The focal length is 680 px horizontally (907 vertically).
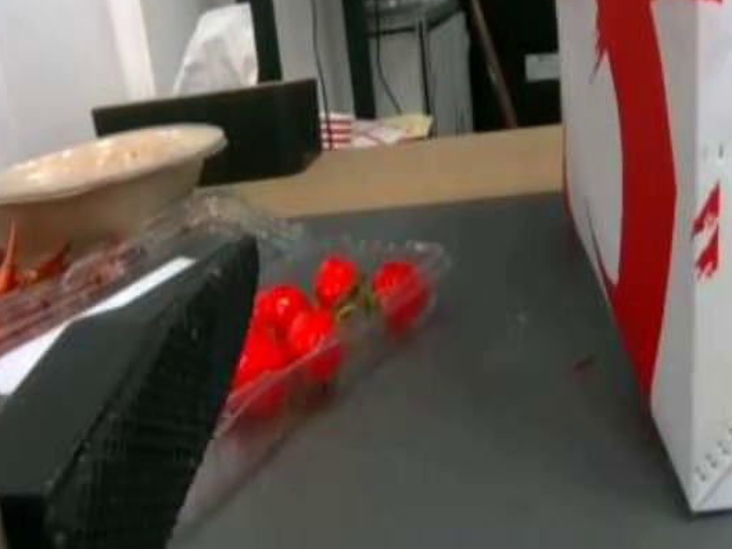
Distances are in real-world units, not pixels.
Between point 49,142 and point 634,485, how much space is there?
851 millimetres

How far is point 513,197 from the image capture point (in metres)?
0.555

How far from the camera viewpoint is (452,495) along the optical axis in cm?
26.5

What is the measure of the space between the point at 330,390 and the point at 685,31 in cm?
21.1

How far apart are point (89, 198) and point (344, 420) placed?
0.907 feet

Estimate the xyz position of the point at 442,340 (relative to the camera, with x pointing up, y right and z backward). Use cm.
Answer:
(-2.7, 4.4, -37.0)

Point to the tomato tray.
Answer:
(343,316)

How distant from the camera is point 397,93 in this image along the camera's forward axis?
72.97 inches

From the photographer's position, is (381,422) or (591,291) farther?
(591,291)

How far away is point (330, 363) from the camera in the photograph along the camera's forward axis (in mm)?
332

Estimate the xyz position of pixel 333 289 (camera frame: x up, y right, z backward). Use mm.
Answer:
(-6, -16, -382)

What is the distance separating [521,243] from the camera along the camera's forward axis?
18.21 inches

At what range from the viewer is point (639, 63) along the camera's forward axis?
229 mm

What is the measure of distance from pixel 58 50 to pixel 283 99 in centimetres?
30.4

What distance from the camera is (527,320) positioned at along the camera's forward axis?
0.369 meters

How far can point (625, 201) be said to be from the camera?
0.862ft

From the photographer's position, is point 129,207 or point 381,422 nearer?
point 381,422

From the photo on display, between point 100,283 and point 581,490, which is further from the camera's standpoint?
point 100,283
